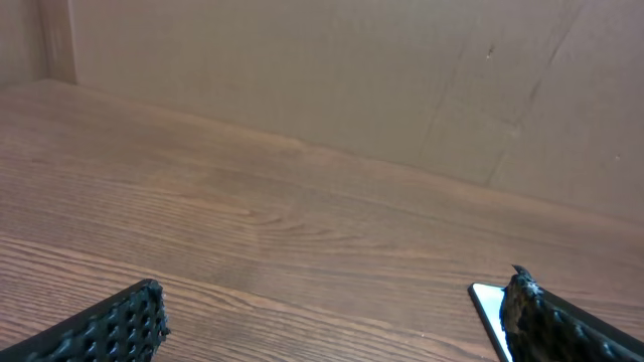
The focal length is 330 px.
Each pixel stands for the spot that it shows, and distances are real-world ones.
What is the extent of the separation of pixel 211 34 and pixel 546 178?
667 millimetres

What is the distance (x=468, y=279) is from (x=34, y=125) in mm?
623

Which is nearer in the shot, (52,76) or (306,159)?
(306,159)

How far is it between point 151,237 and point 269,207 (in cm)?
13.9

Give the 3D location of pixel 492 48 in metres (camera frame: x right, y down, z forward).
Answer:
(0.276, -0.217, 0.528)

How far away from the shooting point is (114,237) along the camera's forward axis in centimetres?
31.9

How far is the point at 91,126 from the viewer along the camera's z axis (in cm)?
49.7

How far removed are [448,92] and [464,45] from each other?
0.076 metres

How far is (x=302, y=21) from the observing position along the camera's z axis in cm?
53.6

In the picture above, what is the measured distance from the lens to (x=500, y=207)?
0.566 meters

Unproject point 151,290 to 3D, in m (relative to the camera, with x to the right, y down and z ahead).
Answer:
(-0.046, 0.029, 0.087)

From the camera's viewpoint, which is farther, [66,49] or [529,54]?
[66,49]

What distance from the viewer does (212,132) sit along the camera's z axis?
1.870 ft

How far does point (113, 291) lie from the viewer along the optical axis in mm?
270

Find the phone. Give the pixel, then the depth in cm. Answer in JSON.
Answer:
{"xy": [490, 306], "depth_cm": 34.2}

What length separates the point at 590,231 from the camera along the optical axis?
0.562 m

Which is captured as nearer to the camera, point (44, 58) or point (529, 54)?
point (529, 54)

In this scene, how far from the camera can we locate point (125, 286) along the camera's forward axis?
10.88 inches
